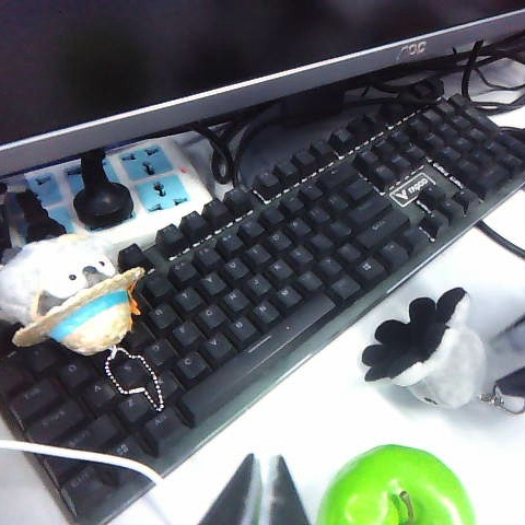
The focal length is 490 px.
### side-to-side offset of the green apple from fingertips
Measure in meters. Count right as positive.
0.046

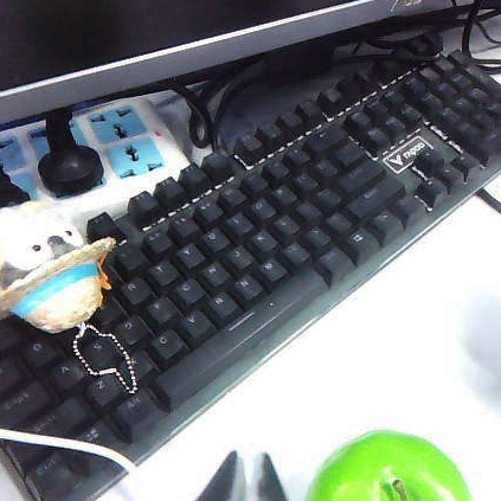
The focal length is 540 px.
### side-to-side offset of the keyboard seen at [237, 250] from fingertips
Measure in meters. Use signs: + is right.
-0.033

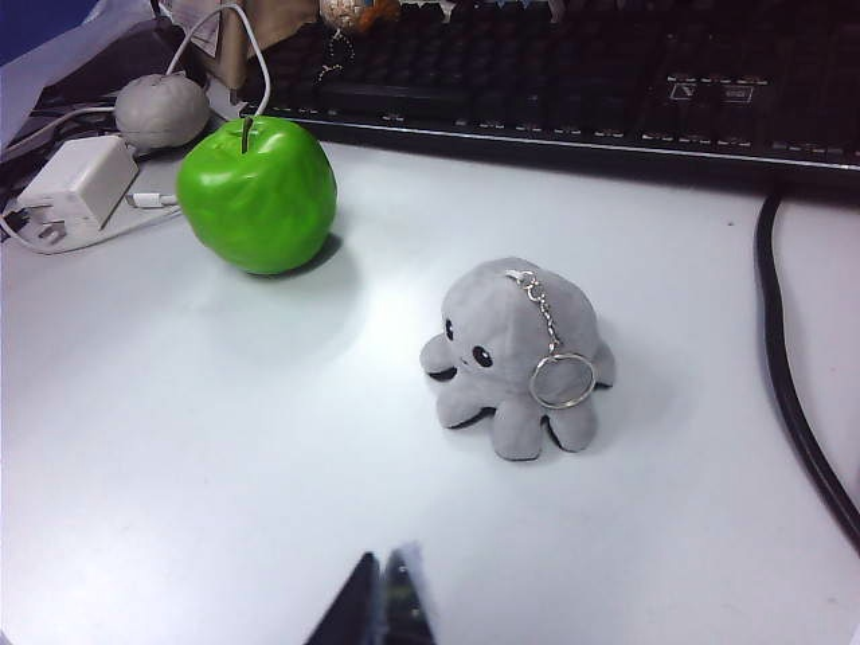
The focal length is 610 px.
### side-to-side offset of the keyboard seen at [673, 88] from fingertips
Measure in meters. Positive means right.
0.136

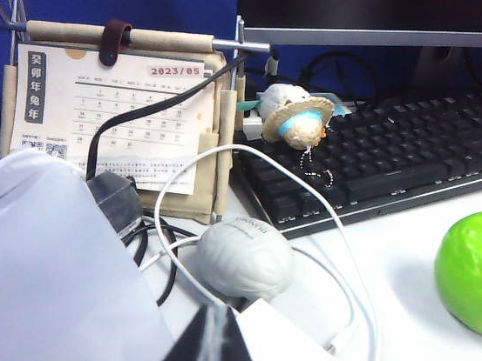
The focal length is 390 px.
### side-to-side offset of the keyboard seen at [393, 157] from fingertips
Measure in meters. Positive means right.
0.148

